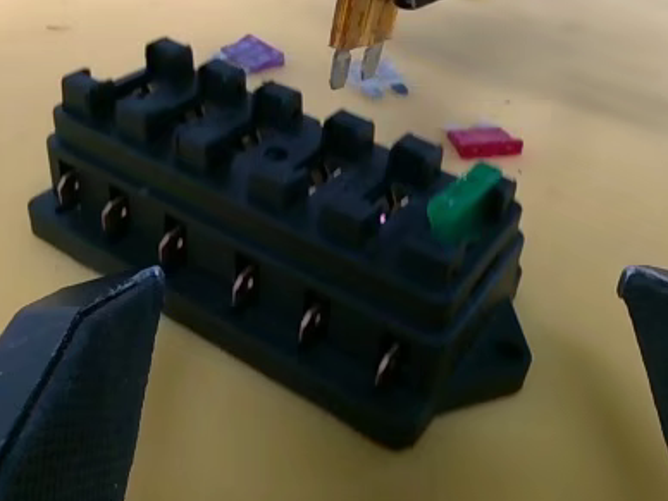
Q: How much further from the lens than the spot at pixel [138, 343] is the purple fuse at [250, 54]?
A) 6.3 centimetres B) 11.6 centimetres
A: B) 11.6 centimetres
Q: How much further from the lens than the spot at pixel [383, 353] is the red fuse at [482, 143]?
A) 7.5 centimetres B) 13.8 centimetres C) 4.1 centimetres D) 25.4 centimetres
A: A) 7.5 centimetres
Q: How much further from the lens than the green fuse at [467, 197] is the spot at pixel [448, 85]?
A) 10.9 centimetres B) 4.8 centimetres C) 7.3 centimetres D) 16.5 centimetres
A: A) 10.9 centimetres
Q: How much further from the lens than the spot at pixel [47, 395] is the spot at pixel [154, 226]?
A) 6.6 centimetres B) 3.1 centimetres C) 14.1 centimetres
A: A) 6.6 centimetres
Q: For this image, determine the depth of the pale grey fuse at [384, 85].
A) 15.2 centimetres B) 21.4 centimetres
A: B) 21.4 centimetres
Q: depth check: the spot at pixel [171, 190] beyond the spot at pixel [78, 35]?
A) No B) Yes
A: A) No
